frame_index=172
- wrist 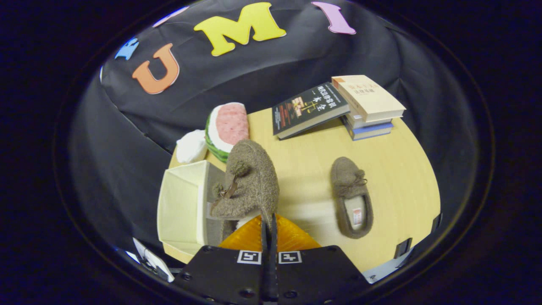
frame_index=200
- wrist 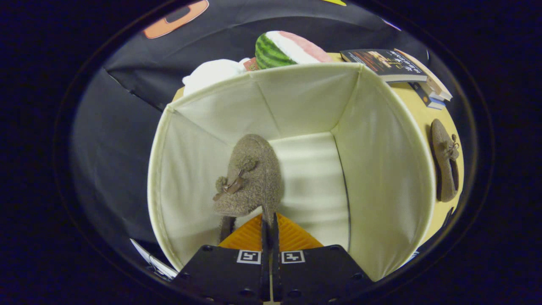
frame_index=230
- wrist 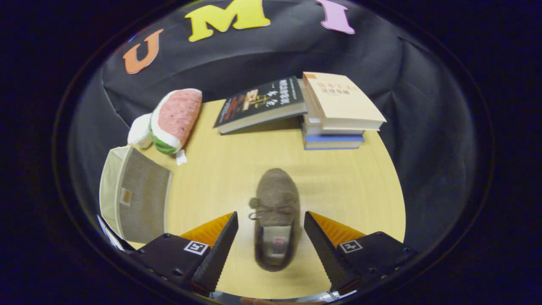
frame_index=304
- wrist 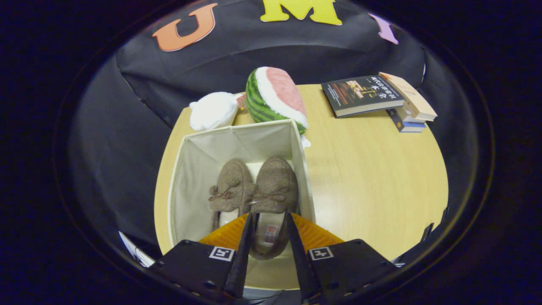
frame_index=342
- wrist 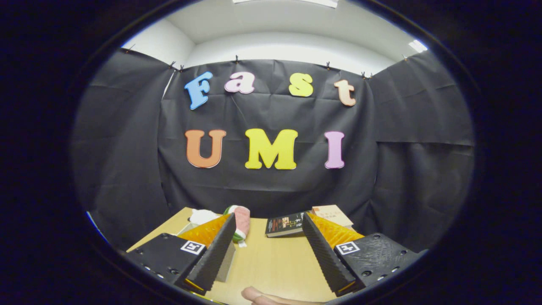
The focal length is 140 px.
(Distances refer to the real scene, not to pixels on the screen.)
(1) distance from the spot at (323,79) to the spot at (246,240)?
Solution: about 141.9 cm
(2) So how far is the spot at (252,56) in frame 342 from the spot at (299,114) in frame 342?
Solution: about 72.3 cm
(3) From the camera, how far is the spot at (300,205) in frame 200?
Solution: about 20.0 cm
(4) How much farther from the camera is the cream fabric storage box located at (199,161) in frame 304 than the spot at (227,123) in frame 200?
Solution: 7.6 cm
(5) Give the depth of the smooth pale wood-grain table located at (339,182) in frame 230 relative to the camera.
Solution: about 29.3 cm
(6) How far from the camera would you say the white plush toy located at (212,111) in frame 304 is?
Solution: about 33.5 cm
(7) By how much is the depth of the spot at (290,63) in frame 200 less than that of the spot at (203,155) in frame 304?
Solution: 8.5 cm
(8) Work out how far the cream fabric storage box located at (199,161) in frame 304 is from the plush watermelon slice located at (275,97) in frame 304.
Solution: about 22.8 cm
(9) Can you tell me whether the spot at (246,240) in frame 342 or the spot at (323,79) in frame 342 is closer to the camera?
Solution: the spot at (246,240) in frame 342
